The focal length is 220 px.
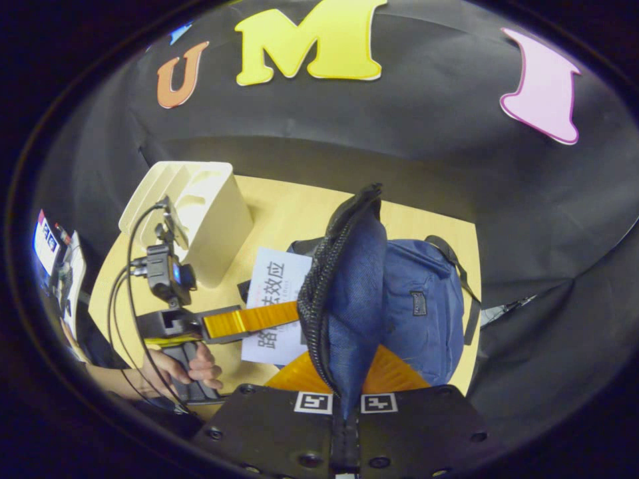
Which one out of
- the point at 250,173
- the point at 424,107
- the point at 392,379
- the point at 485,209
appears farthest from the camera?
the point at 250,173

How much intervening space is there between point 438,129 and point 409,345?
1.493 feet

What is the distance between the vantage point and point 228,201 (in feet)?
1.409

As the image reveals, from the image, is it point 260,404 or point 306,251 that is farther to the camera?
point 306,251

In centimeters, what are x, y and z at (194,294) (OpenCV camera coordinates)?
(-31.7, 14.4, 46.9)

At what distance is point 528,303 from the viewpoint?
25.30 inches

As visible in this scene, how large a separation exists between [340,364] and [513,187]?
0.534 metres

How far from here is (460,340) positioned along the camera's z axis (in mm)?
316

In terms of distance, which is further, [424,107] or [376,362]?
[424,107]

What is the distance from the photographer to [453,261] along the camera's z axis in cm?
42.5

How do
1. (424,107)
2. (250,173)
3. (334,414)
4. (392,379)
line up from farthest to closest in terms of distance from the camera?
(250,173) → (424,107) → (392,379) → (334,414)

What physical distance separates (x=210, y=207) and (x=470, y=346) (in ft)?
2.077

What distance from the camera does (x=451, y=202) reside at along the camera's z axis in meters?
0.495

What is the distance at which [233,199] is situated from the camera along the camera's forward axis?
450 mm

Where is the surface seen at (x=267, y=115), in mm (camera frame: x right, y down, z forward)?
(-136, -348, 450)

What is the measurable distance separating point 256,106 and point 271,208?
12.97 inches

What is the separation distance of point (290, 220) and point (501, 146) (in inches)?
21.16

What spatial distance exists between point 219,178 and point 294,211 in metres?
0.243

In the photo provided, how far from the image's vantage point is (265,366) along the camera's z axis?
368mm

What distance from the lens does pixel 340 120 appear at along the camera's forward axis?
1.313 feet

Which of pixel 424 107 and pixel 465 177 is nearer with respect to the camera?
pixel 424 107

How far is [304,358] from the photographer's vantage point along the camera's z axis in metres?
0.100

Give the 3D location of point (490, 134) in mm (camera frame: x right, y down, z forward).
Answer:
(302, -236, 268)
